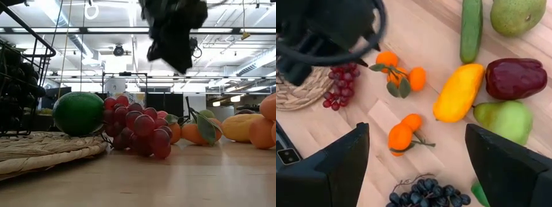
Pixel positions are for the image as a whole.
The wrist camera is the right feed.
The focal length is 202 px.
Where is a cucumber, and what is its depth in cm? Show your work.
Pixel: (472, 21)
Endpoints: (461, 23), (482, 24)
Apparent size = √((482 - 461)² + (24 - 23)²) = 21 px
True size ≈ 3.5 cm
Depth = focal length · true size / apparent size = 202 · 3.5 / 21 = 33.7 cm
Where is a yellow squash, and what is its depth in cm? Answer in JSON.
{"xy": [458, 92], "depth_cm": 32.9}
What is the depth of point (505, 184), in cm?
7.3
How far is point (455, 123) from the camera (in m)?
0.371
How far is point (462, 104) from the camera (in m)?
0.327
